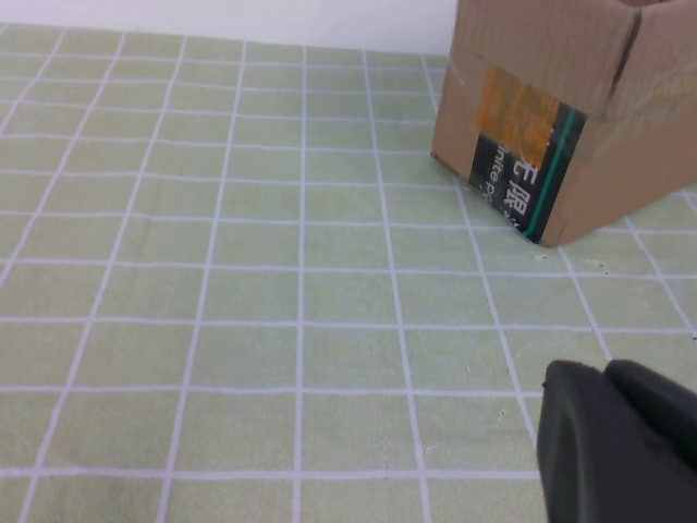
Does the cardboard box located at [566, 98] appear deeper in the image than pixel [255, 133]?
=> no
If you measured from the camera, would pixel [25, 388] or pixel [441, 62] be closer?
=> pixel [25, 388]
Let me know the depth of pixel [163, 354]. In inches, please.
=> 12.9 inches
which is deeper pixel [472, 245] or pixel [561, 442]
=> pixel [472, 245]
